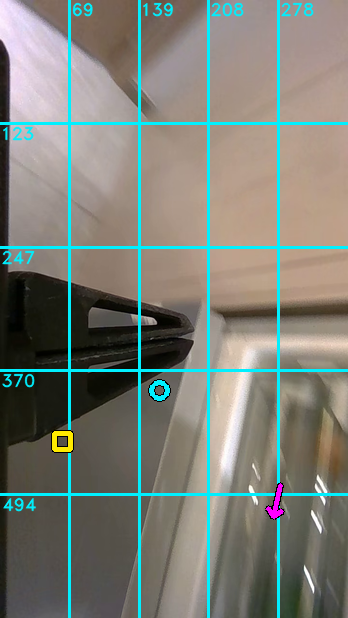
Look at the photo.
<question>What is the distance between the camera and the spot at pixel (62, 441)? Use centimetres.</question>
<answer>~53.4 cm.</answer>
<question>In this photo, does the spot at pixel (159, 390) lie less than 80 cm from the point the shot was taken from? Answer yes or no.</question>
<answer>Yes.</answer>
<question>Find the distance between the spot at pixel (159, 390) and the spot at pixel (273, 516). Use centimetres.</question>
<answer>~20.5 cm.</answer>
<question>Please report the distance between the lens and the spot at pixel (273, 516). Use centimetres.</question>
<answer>~37.1 cm.</answer>
